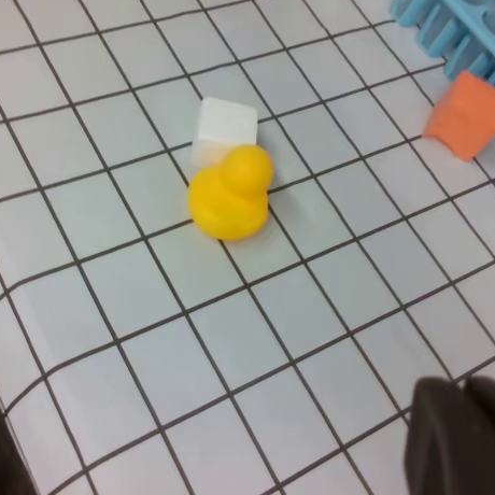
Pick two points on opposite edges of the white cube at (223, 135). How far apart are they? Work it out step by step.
Actual size ≈ 3.4 cm
Opposite edges: (195, 131), (256, 140)
Size in pixels = √((256 - 195)² + (140 - 131)²) = 62 px
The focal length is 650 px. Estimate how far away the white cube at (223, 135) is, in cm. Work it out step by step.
Depth = focal length × actual size / size in pixels = 650 × 3.4 / 62 = 35.6 cm
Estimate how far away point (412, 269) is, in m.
0.383
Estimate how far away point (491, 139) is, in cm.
45.4
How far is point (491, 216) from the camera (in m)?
0.416
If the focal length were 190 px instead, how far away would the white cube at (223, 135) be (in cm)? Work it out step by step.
Depth = focal length × actual size / size in pixels = 190 × 3.4 / 62 = 10.4 cm
